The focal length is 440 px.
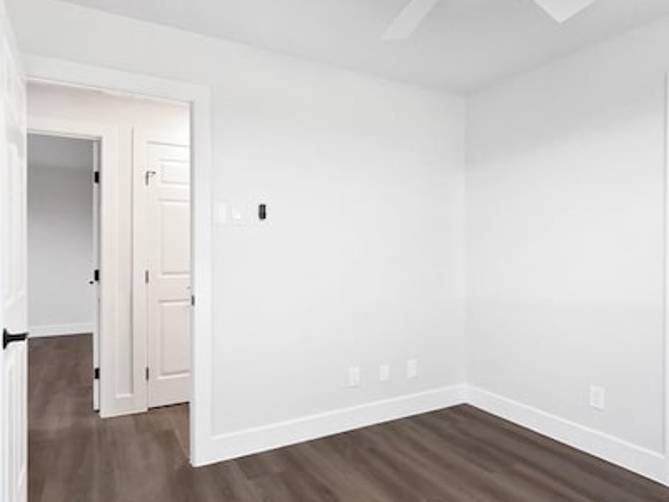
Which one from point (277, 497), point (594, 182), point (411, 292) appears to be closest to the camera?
point (277, 497)

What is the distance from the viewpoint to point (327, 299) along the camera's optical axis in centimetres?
293

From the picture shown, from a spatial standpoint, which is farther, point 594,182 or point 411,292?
point 411,292

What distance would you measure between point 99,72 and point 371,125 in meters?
1.66

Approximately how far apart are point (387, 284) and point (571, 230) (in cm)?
123

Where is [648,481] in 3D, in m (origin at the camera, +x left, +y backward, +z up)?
(-1.64, -2.28, -1.21)

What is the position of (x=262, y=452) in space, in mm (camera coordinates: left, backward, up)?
(425, -2626, -1203)

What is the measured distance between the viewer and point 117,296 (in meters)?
3.28

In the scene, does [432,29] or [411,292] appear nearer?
[432,29]

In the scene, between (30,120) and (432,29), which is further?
(30,120)

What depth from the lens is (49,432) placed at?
116 inches

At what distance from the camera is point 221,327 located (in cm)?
257

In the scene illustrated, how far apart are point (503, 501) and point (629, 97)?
2.23m

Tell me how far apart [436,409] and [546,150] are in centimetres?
198

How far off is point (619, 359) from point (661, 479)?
2.03ft

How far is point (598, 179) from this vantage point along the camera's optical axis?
8.51 ft

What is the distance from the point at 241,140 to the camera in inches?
104

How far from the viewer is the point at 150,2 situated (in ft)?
7.20

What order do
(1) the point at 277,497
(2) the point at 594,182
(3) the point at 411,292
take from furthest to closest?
(3) the point at 411,292 → (2) the point at 594,182 → (1) the point at 277,497

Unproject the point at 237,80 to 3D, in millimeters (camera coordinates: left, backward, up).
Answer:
(564, -2624, 993)

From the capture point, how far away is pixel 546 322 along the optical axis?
2887 mm

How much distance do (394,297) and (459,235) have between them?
0.77 m

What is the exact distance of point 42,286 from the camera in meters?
6.59
